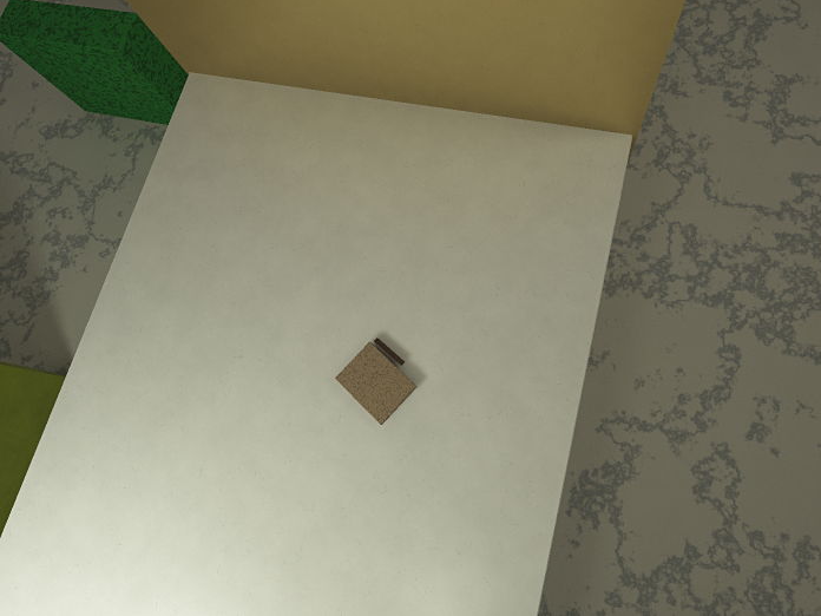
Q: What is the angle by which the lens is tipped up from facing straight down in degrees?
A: 18 degrees.
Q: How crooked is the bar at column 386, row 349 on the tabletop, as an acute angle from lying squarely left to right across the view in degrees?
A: 42 degrees.
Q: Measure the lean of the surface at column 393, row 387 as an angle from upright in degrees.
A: 90 degrees.
